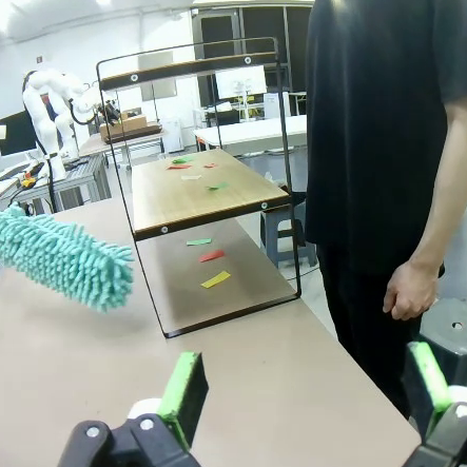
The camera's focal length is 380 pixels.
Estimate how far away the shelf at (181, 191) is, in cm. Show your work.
True size ≈ 20.2 cm
Opposite edges: (132, 204), (257, 173)
Size in pixels = √((257 - 132)² + (204 - 173)²) = 129 px
Distance from the camera = focal length · true size / size in pixels = 380 · 20.2 / 129 = 59.5 cm
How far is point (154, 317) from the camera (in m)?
0.55
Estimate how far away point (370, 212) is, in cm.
59.1
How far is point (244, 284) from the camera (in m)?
0.62
